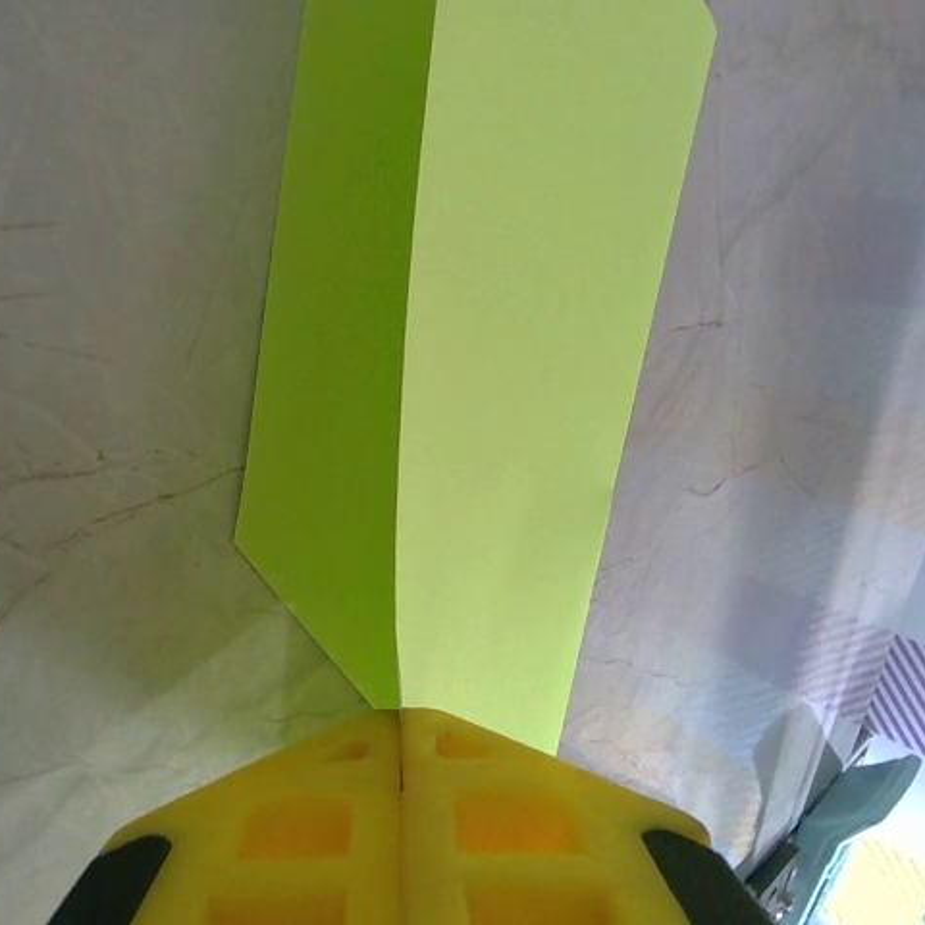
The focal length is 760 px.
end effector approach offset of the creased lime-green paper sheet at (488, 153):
0.041 meters
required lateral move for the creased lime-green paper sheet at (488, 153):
right
